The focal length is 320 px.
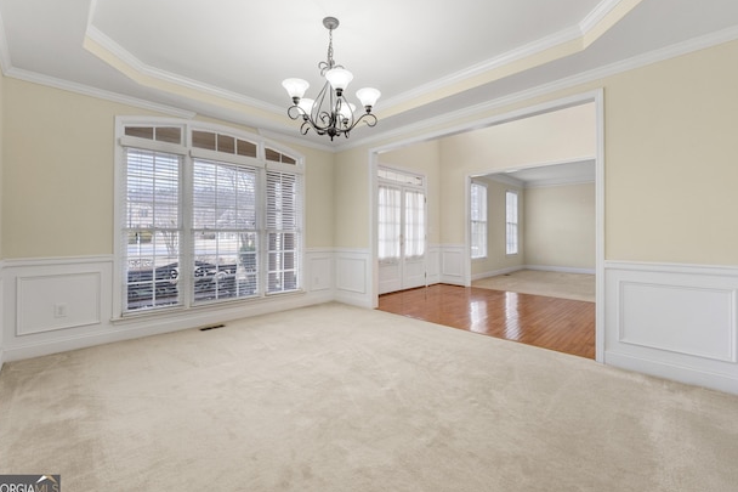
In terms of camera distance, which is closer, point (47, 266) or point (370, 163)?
point (47, 266)

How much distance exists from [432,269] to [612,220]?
4.78 meters

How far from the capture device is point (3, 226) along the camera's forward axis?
303 cm

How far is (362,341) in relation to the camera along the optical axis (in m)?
3.61

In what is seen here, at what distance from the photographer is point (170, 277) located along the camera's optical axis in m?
4.04

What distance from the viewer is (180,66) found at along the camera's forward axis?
11.2 ft

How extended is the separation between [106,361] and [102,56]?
2795 millimetres

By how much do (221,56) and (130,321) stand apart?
10.0 ft

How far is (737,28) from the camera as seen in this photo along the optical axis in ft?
7.76

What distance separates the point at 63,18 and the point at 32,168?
1.59 m

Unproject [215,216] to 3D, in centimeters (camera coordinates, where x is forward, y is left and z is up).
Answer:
(435, 206, 39)

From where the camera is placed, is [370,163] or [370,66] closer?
[370,66]

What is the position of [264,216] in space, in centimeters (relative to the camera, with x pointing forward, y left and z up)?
(482, 156, 44)

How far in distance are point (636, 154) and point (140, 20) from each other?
4.39 m

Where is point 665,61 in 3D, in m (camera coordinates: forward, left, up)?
(2.68, -2.50, 1.55)

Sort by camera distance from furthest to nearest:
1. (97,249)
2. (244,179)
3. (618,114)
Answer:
(244,179), (97,249), (618,114)

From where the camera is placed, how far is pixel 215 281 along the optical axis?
14.4 ft

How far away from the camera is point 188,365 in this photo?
9.79 ft

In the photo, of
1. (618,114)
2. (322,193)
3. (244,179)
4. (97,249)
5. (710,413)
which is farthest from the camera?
(322,193)

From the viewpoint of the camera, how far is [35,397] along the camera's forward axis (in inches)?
93.4

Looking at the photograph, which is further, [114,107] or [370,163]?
[370,163]

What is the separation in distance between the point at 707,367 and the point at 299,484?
3146mm

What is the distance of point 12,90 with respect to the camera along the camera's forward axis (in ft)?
10.0
